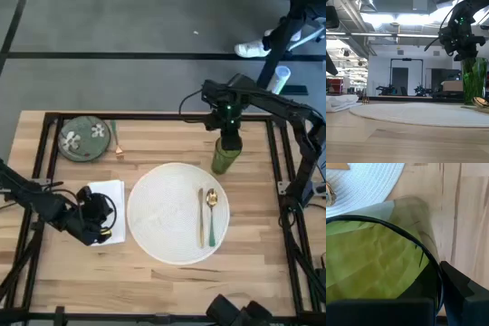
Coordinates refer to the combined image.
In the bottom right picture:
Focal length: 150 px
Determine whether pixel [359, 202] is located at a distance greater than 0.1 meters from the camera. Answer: yes
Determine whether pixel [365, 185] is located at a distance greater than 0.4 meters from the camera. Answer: no
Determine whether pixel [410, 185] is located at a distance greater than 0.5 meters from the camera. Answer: no
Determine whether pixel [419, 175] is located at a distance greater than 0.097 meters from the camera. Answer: yes
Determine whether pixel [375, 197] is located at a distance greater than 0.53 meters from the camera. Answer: no
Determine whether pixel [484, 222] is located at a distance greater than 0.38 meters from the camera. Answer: no
